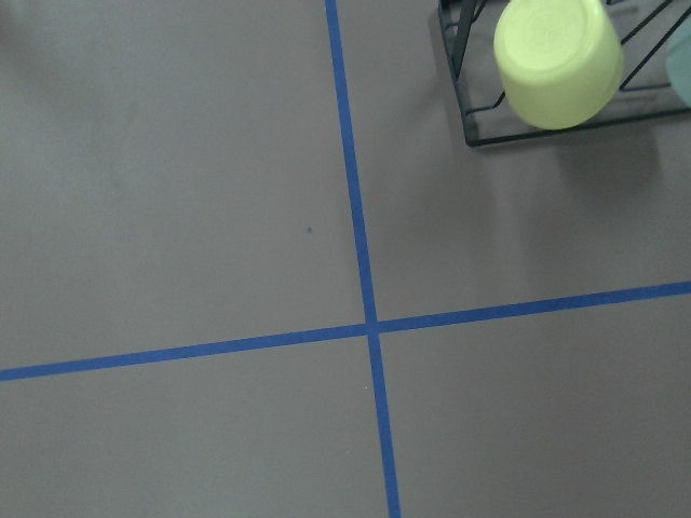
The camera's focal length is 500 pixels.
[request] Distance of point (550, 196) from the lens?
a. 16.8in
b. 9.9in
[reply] a.
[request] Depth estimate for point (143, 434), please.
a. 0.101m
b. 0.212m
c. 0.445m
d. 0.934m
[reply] c.
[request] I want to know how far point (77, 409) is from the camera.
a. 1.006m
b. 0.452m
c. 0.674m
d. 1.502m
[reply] b.
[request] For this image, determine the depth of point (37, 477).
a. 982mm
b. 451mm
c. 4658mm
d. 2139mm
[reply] b.
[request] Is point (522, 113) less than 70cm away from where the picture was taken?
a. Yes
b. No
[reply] a.
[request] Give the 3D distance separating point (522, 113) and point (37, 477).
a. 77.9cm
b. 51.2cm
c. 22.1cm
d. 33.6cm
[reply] b.
